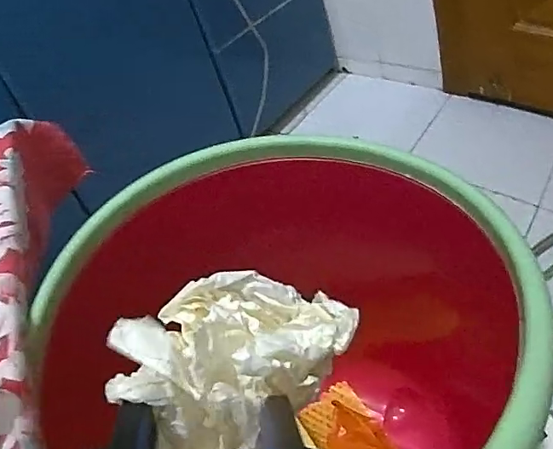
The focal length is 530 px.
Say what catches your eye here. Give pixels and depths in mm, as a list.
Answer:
- crumpled cream paper ball (239, 360): 122 mm

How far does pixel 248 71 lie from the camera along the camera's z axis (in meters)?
1.081

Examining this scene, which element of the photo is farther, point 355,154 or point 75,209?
point 75,209

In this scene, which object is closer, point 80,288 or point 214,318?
point 214,318

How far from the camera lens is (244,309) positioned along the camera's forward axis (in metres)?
0.135

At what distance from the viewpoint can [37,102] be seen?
73.1 centimetres

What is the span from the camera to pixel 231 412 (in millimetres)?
117

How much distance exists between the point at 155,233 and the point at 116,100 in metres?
0.618

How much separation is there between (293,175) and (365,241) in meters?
0.058

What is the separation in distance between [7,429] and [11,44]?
660mm

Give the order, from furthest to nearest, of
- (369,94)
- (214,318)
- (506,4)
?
1. (369,94)
2. (506,4)
3. (214,318)

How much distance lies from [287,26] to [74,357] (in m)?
1.023

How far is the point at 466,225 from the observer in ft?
0.781

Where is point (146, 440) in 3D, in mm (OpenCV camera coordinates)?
(-26, 44, 99)

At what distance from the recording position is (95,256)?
0.279 m

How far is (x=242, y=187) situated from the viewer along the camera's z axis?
30.8cm

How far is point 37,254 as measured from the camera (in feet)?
1.019

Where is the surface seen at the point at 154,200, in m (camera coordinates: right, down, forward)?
(-0.070, -0.014, 0.296)
